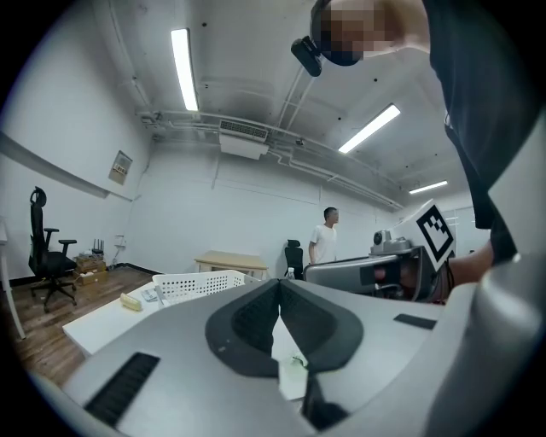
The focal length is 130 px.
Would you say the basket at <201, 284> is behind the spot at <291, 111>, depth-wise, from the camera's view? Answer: nope
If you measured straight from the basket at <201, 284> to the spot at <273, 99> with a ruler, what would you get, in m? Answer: 2.684 m
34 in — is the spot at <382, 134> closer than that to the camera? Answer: nope
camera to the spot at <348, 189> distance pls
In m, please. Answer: 3.553 m
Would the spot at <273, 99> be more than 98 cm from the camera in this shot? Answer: yep
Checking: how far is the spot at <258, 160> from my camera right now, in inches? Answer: 114.6 in
